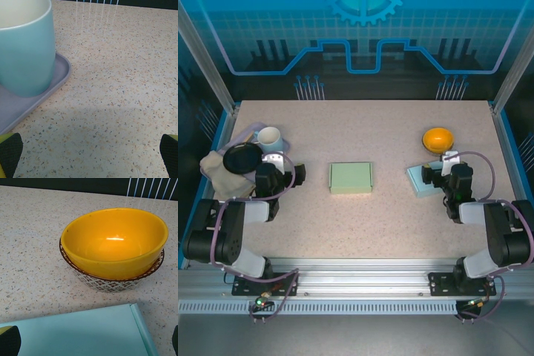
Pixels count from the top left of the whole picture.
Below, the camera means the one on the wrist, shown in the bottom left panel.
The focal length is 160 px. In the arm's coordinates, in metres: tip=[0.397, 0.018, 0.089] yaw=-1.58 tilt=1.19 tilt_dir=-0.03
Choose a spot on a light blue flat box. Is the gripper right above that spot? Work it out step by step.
Light blue flat box: pixel (73, 342)
Spot straight below the gripper: (93, 353)
Gap right in the picture ≈ -0.016 m
Gap up in the picture ≈ 0.007 m
Picture right, in the arm's axes = (cos(yaw), sin(yaw)) = (cos(-1.58), sin(-1.58)) = (-0.009, -1.000)
Picture up, in the arm's axes = (-sin(yaw), cos(yaw)) = (1.000, -0.009)
Move = gap right * picture right + gap up * picture up = -0.016 * (-0.009, -1.000) + 0.007 * (1.000, -0.009) = (0.007, 0.016) m
Goal = tip + move = (0.397, 0.018) + (0.007, 0.016) = (0.404, 0.034) m
Length of the move = sqrt(0.007^2 + 0.016^2) = 0.017 m
Lined up (within 0.02 m)? 0.017 < 0.02, so yes
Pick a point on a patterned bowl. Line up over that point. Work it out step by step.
Patterned bowl: pixel (113, 282)
Spot straight below the gripper: (93, 353)
Gap right in the picture ≈ 0.018 m
Gap up in the picture ≈ 0.056 m
Picture right, in the arm's axes = (cos(yaw), sin(yaw)) = (cos(-1.58), sin(-1.58)) = (-0.009, -1.000)
Picture up, in the arm's axes = (-sin(yaw), cos(yaw)) = (1.000, -0.009)
Move = gap right * picture right + gap up * picture up = 0.018 * (-0.009, -1.000) + 0.056 * (1.000, -0.009) = (0.056, -0.019) m
Goal = tip + move = (0.397, 0.018) + (0.056, -0.019) = (0.453, -0.001) m
Length of the move = sqrt(0.056^2 + (-0.019)^2) = 0.059 m
Lined up before the move (within 0.02 m)? 0.059 >= 0.02, so no
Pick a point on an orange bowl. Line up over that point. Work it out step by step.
Orange bowl: pixel (115, 241)
Spot straight below the gripper: (93, 353)
Gap right in the picture ≈ 0.029 m
Gap up in the picture ≈ 0.135 m
Picture right, in the arm's axes = (cos(yaw), sin(yaw)) = (cos(-1.58), sin(-1.58)) = (-0.009, -1.000)
Picture up, in the arm's axes = (-sin(yaw), cos(yaw)) = (1.000, -0.009)
Move = gap right * picture right + gap up * picture up = 0.029 * (-0.009, -1.000) + 0.135 * (1.000, -0.009) = (0.135, -0.030) m
Goal = tip + move = (0.397, 0.018) + (0.135, -0.030) = (0.532, -0.012) m
Length of the move = sqrt(0.135^2 + (-0.030)^2) = 0.138 m
Lined up before the move (within 0.02 m)? 0.138 >= 0.02, so no
